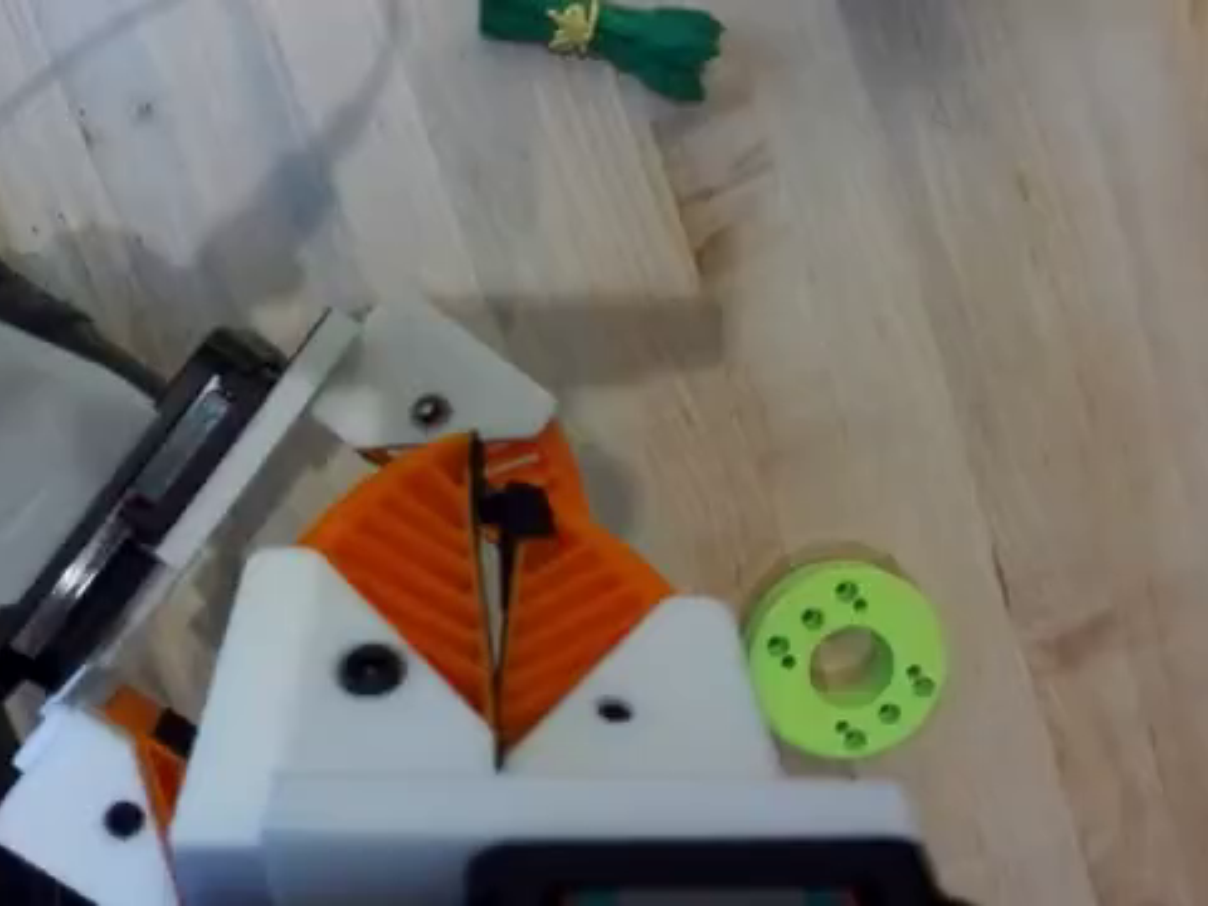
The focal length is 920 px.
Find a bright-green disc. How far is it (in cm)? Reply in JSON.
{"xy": [846, 715], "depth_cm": 40.7}
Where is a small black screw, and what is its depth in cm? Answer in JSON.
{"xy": [371, 665], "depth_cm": 13.2}
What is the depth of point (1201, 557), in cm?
42.3
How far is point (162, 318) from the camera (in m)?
0.396
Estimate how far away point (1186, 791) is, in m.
0.437
